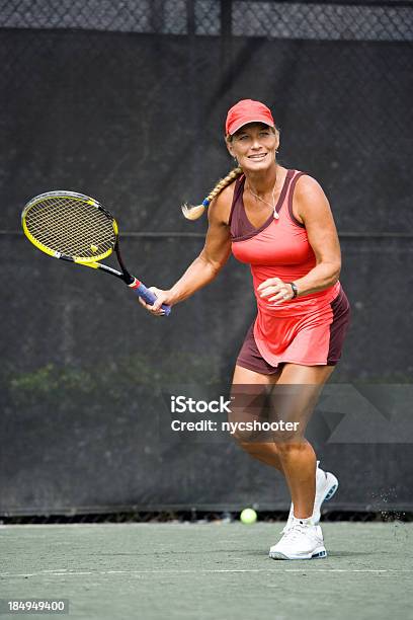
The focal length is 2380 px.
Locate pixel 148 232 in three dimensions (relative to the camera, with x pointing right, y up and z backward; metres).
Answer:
(-0.24, 0.32, -9.96)

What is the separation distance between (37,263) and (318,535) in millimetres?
2427

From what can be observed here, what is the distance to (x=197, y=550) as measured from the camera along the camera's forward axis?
8.54m

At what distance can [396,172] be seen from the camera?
10164mm

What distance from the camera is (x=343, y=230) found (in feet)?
33.1

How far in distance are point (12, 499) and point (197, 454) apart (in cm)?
80

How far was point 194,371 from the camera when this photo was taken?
9.97m

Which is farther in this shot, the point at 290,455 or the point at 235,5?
the point at 235,5

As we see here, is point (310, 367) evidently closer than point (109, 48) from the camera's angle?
Yes

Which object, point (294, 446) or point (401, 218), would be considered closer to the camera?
point (294, 446)

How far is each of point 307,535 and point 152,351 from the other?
2241 mm

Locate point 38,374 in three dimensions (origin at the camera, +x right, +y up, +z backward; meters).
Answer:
(-0.70, -0.27, -9.91)

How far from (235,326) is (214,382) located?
0.26m

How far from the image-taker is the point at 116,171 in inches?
392

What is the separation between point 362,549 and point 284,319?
104cm

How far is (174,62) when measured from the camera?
9977 millimetres

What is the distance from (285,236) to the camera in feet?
25.5

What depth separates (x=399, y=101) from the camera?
33.4 ft

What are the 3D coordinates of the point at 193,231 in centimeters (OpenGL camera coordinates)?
(-5, 33, -998)

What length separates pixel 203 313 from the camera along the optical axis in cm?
1004

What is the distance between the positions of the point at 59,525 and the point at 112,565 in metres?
2.55
